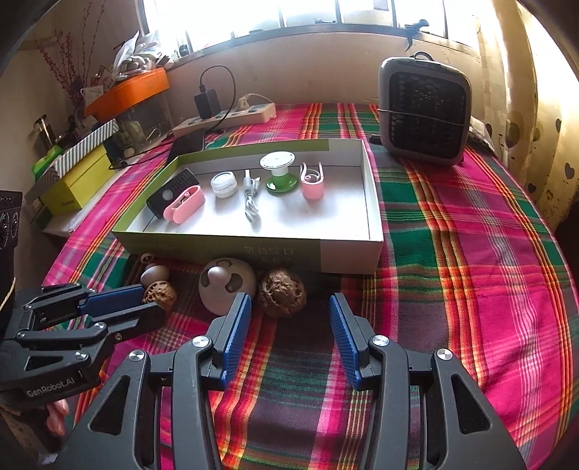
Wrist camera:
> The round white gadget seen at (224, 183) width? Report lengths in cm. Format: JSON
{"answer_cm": 2.7}
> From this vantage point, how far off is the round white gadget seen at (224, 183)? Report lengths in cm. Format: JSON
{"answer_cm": 22.1}
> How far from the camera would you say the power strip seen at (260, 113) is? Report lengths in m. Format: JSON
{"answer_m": 0.385}
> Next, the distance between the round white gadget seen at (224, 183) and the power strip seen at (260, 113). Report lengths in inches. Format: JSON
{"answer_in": 10.0}
